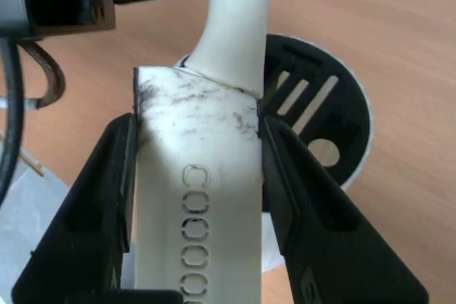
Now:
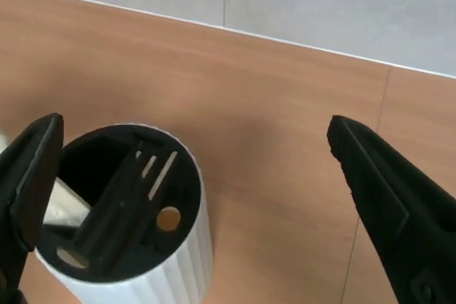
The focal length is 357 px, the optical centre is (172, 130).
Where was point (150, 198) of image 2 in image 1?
[299, 128]
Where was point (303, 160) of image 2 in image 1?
[436, 116]
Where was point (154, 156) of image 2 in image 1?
[305, 82]
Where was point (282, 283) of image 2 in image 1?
[396, 249]
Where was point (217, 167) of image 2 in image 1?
hidden
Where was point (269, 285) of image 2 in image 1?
hidden
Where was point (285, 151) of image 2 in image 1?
[413, 103]
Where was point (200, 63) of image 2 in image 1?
out of view
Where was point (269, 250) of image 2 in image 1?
[383, 210]
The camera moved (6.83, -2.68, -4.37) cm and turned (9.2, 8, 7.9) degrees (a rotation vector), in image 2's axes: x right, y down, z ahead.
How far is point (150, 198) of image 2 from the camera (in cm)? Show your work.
Match in image 1: (299, 128)
Lens distortion: small
With the camera's turn undone = (299, 128) rotated by (-9.2, -8, -7.9) degrees = (248, 171)
Parallax in x = 248 − 150 = 98 px
Pixels from centre = 248 − 172 = 76 px
Depth = (focal length × move right − pixels from centre × move ahead) ÷ parallax = (357 × 6.83 − 76 × (-4.37)) ÷ 98 = (2438.31 − (-332.12)) ÷ 98 = 2770.43 ÷ 98 = 28.3 cm
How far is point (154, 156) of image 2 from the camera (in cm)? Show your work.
Match in image 1: (305, 82)
Lens distortion: small
With the camera's turn undone = (305, 82) rotated by (-9.2, -8, -7.9) degrees = (246, 127)
Parallax in x = 246 − 154 = 92 px
Pixels from centre = 246 − 172 = 74 px
Depth = (focal length × move right − pixels from centre × move ahead) ÷ parallax = (357 × 6.83 − 74 × (-4.37)) ÷ 92 = (2438.31 − (-323.38)) ÷ 92 = 2761.69 ÷ 92 = 30.0 cm
